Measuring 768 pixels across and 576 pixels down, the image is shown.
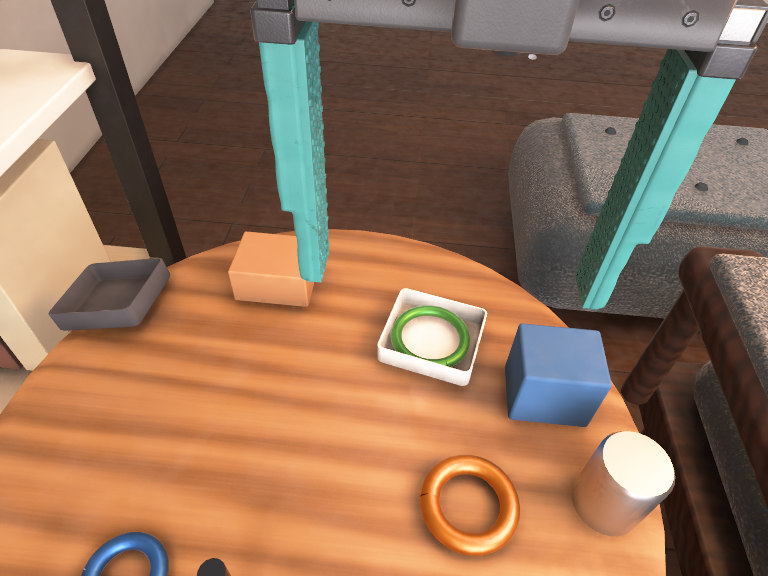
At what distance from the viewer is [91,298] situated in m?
0.73

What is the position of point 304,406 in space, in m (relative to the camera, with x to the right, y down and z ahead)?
(-0.091, 0.135, 0.622)

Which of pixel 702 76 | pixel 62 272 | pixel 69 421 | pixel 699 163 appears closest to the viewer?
pixel 702 76

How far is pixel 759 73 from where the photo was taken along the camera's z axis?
124.27 inches

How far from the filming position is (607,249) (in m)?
0.24

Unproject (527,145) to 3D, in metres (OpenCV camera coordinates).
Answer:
(0.471, -0.468, 1.793)

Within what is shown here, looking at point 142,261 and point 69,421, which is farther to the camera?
point 142,261

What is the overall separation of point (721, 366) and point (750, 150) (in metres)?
1.26

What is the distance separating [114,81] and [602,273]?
833 mm

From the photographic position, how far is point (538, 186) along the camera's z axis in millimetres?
1622

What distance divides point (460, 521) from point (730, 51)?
479mm

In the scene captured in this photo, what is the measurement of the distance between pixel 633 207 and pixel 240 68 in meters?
3.12

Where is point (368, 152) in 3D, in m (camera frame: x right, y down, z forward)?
(-0.070, -0.612, 2.465)

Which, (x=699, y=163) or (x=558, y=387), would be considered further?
(x=699, y=163)

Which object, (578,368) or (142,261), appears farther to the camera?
(142,261)

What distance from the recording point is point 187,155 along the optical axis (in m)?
2.40

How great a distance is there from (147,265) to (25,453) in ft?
0.89

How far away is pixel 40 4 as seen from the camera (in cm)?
202.0

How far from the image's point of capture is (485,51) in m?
3.23

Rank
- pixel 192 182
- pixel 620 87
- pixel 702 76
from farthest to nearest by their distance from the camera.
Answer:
pixel 620 87
pixel 192 182
pixel 702 76

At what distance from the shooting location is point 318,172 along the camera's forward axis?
23.3cm

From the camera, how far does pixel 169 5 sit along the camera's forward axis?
3.01 m

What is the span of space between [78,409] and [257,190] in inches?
68.20
